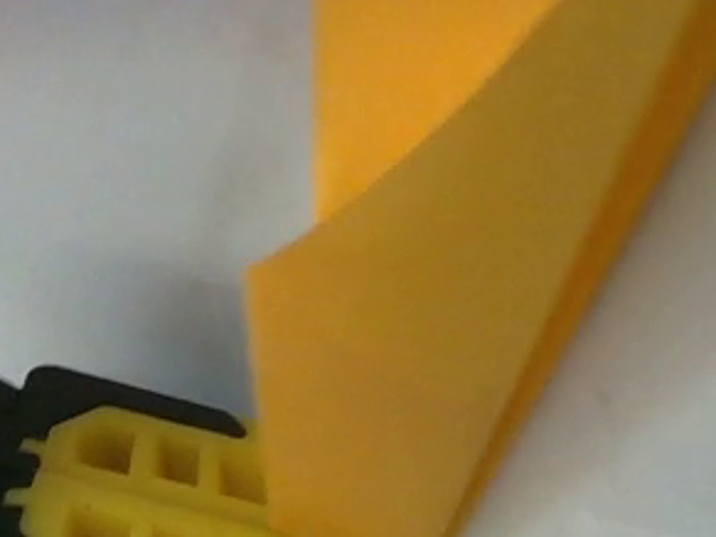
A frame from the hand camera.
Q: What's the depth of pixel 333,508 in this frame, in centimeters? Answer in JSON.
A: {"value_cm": 14.5}
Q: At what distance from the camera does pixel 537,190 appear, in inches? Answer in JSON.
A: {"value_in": 4.5}
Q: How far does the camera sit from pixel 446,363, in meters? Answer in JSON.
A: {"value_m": 0.127}
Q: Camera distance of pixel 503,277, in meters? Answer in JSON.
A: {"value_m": 0.120}
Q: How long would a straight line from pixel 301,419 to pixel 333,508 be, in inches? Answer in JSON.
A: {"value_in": 0.8}
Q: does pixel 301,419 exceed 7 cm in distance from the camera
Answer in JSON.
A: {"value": true}
